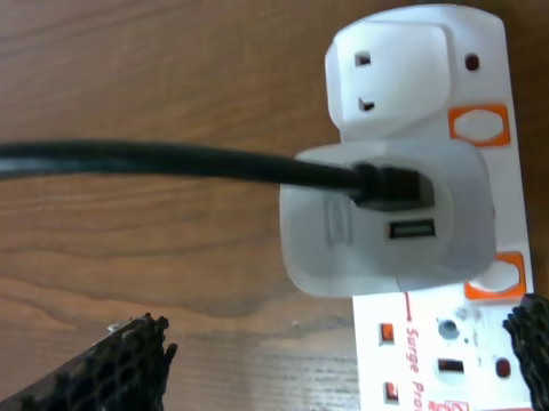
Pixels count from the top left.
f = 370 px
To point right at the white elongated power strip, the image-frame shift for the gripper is down.
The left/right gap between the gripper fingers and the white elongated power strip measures 4.1 centimetres to the right.
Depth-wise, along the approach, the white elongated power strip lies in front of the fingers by 2.5 centimetres.
